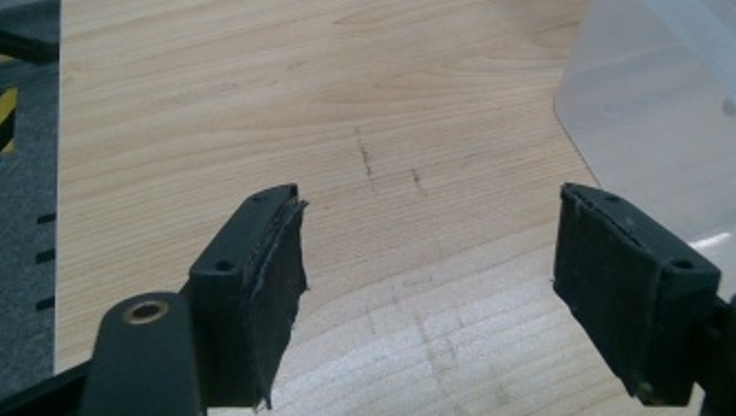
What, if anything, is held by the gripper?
The gripper is not holding anything.
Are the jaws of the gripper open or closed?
The jaws of the gripper are open.
the surface at (333, 166) vs the surface at (291, 340), which is further away
surface at (333, 166)
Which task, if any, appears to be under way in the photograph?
No clear task is evident
Tell me which of the bin @ (688, 93) and the surface at (272, 9) sits nearer to the lens.
bin @ (688, 93)
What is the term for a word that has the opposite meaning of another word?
An antonym
